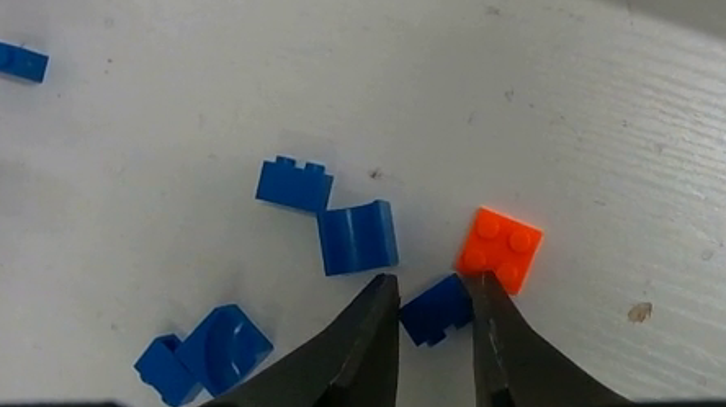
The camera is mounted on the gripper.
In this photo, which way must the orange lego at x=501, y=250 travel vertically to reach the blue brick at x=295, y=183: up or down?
up

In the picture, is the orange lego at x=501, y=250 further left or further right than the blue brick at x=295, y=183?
right

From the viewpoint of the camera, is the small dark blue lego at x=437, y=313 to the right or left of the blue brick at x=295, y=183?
right

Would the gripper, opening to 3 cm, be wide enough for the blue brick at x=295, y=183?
yes

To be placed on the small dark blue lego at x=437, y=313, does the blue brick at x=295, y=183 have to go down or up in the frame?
down

